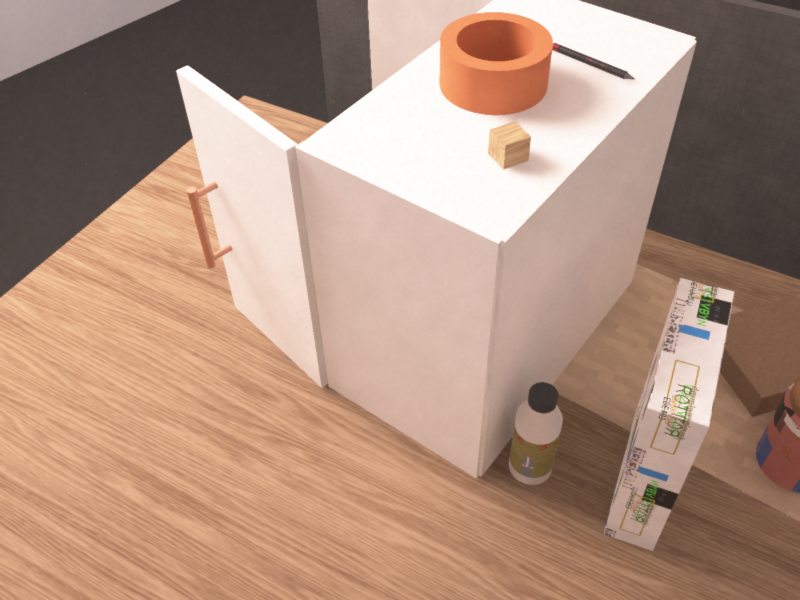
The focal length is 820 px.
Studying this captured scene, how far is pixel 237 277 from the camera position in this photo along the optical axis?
1.041 m

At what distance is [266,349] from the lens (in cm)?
106.5

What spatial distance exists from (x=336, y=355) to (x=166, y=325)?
0.276m

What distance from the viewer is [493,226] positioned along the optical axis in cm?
67.6

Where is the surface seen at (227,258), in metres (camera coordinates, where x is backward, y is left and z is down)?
(-1.032, 0.216, -0.052)

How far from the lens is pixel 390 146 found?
2.466ft

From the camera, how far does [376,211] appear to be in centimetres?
73.7

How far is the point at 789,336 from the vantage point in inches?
39.82

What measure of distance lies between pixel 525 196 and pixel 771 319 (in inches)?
19.68

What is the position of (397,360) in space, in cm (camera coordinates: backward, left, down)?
(-87.7, 0.3, 6.4)

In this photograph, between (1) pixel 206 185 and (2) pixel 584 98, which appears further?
(1) pixel 206 185

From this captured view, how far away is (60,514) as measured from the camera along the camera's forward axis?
91.1cm

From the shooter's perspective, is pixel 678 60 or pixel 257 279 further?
pixel 257 279

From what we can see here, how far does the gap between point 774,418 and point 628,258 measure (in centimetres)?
26.9

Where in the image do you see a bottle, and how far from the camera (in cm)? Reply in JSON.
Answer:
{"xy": [536, 435], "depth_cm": 85.3}

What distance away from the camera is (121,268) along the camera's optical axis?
1.171 m

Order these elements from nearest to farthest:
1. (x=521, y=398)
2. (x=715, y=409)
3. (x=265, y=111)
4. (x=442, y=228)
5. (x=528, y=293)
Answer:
(x=442, y=228) → (x=528, y=293) → (x=521, y=398) → (x=715, y=409) → (x=265, y=111)

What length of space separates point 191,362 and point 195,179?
0.373m
